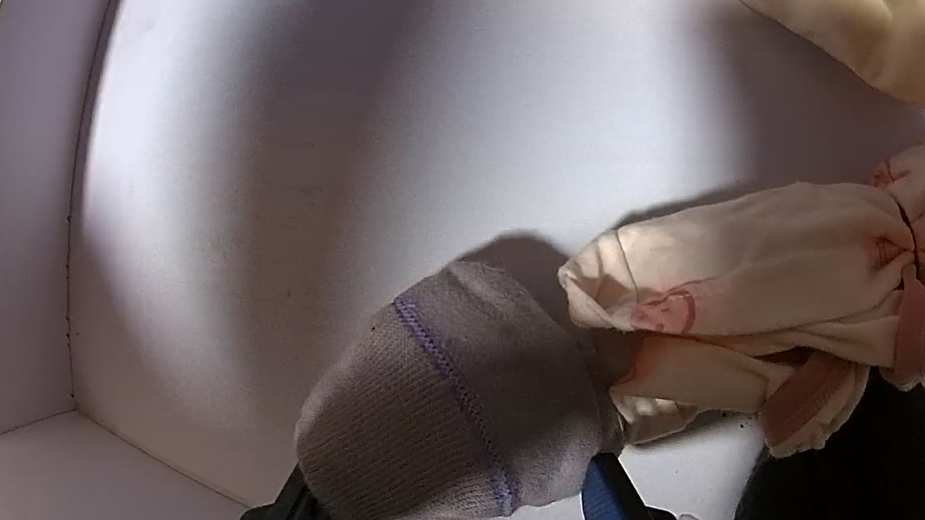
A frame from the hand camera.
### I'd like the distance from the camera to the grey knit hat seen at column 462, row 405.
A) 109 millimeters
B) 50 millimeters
A)

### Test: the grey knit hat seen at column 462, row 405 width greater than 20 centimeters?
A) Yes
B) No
B)

